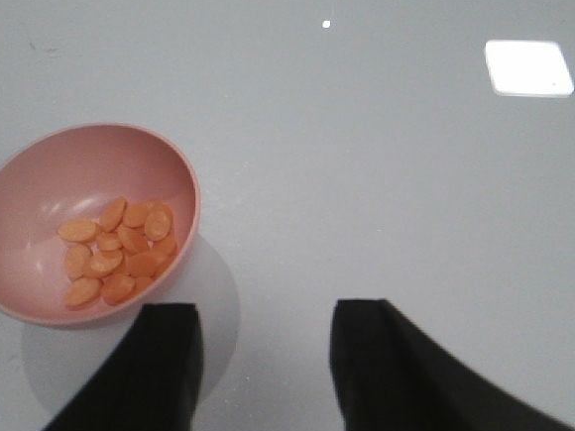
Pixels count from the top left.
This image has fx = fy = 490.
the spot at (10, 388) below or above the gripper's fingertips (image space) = below
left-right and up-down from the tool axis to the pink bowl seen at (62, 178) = left: 134 millimeters; down: 29 millimeters
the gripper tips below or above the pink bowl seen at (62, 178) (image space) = below
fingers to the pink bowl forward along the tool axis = 217 millimeters
